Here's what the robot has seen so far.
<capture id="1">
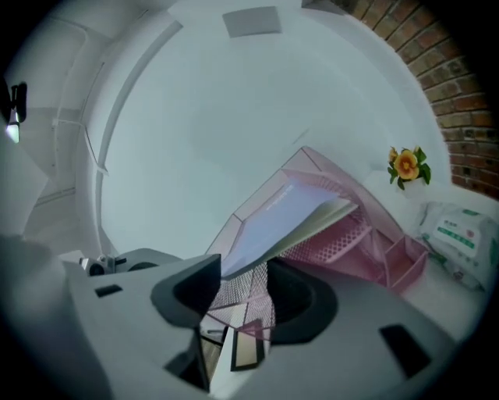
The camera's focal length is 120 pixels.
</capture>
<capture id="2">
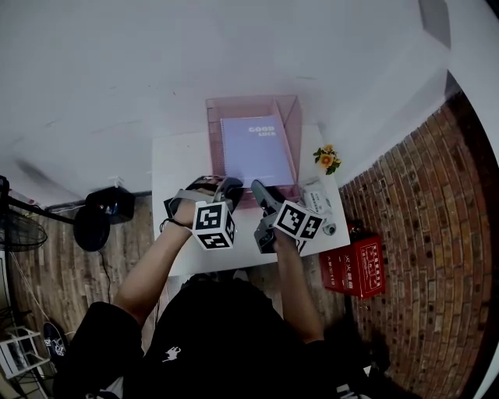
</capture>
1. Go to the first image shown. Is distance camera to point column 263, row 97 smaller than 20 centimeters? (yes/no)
no
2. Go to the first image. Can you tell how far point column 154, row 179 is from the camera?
approx. 52.3 centimeters
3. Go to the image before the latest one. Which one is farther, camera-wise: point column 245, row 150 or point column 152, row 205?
point column 152, row 205
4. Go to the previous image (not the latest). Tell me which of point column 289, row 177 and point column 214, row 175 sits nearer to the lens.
point column 289, row 177
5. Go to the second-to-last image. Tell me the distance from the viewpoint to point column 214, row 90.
approx. 36.2 centimeters
